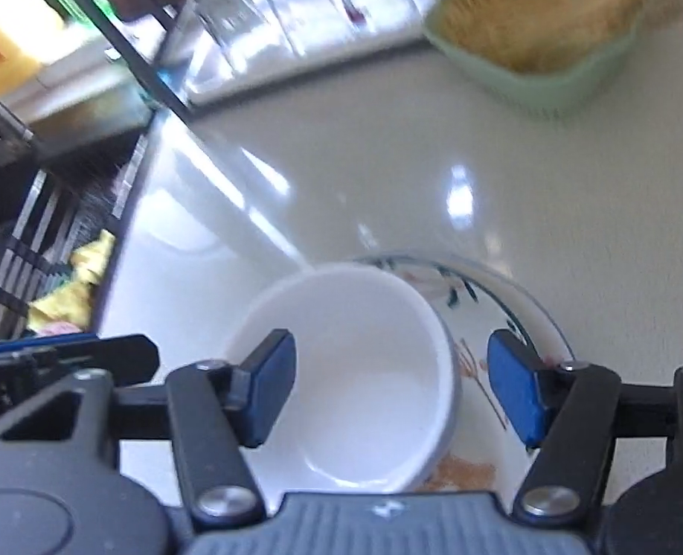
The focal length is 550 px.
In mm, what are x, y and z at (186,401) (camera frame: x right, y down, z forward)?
(-25, 20, 84)

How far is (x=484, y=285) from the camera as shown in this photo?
261mm

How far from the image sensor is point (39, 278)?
663 mm

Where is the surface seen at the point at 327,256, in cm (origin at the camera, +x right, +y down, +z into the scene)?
(-1.0, -1.5, 38.6)

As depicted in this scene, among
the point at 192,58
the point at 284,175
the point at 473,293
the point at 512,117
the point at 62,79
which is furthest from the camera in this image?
the point at 62,79

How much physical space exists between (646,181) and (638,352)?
0.376 ft

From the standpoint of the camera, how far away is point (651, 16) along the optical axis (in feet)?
1.12

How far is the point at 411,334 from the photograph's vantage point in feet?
0.80

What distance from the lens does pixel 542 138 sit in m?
0.35

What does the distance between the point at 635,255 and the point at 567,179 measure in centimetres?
7.1

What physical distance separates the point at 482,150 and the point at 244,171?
204 millimetres

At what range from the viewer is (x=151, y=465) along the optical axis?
14.41 inches

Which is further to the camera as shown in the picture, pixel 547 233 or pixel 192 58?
pixel 192 58

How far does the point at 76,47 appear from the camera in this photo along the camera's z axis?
703 millimetres

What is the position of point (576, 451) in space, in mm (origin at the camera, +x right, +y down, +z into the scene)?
(30, 24, 66)

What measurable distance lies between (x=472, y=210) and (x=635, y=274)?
11.6cm

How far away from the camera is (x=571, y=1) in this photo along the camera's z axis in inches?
11.42

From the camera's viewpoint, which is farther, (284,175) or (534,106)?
(284,175)

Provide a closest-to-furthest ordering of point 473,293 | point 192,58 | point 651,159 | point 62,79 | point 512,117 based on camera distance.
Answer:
point 473,293 < point 651,159 < point 512,117 < point 192,58 < point 62,79

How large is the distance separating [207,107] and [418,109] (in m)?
0.23

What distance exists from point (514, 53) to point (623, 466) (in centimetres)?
25.6

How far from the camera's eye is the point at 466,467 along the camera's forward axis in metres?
0.25

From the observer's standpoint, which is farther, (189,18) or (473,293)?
(189,18)
